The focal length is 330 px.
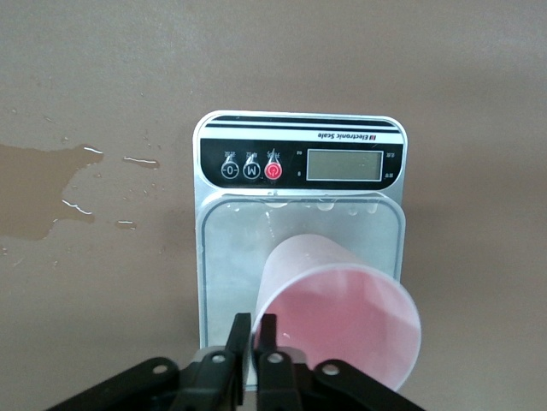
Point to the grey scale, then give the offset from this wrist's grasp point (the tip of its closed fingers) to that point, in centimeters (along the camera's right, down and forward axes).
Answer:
(298, 163), offset (2.6, -9.3, 6.5)

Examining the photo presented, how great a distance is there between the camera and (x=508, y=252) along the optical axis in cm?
28.6

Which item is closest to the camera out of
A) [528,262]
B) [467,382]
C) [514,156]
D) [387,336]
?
[387,336]

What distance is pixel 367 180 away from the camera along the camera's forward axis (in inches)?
9.38

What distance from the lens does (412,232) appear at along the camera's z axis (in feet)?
0.889

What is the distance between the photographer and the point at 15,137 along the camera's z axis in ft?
0.731

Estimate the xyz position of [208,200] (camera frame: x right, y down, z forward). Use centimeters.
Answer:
(-4.6, -0.6, 22.8)

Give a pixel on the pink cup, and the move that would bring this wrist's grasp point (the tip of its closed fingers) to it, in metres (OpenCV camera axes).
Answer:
(342,318), offset (0.052, 0.007, 0.045)

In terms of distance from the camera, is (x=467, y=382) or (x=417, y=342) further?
(x=467, y=382)

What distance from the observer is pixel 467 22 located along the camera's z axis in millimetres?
239

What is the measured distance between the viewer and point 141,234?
0.247 meters

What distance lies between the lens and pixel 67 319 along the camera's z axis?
0.836 ft

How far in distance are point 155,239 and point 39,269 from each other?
0.088m

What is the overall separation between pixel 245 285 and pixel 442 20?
9.30 inches

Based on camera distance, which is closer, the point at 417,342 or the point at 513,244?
the point at 417,342

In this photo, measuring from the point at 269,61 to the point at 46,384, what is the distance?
0.305m

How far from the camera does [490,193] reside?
0.271 metres

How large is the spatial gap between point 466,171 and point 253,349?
225 millimetres

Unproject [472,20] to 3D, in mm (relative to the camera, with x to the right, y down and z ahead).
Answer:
(143, -137, 239)
